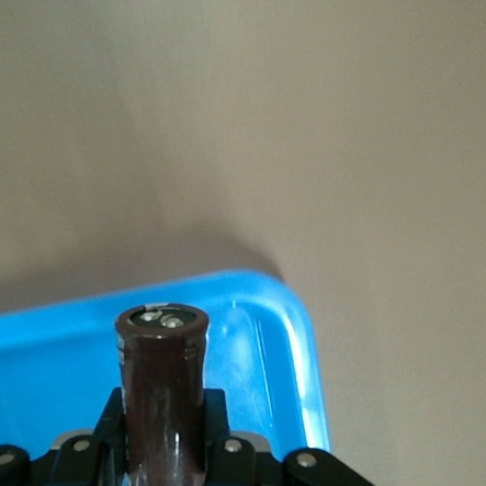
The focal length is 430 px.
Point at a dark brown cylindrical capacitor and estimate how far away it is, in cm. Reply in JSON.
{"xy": [160, 335], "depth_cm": 12.0}
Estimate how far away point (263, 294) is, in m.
0.193
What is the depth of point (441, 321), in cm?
23.2
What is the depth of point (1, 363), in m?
0.231
